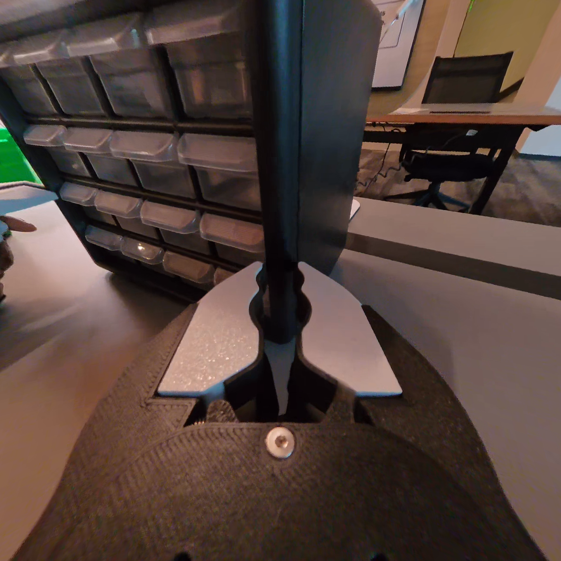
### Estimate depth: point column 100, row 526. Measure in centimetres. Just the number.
3.9

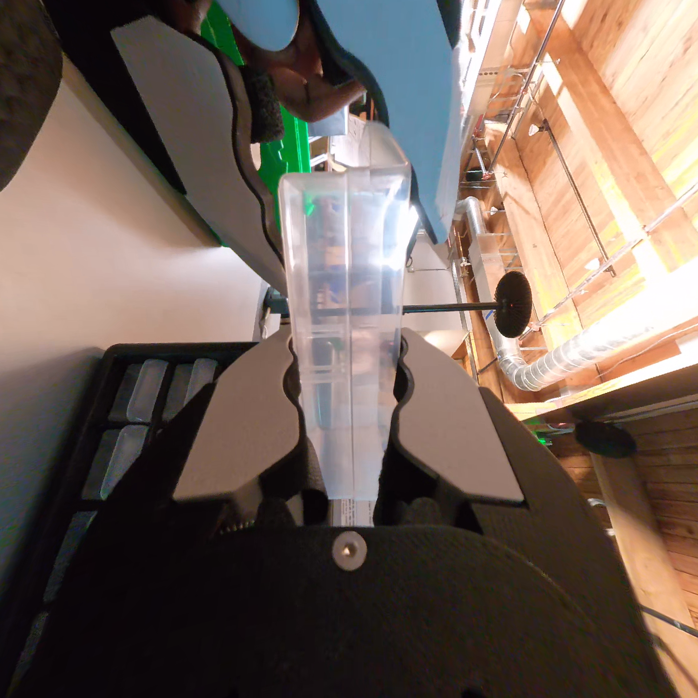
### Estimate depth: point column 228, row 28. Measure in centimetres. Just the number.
38.4

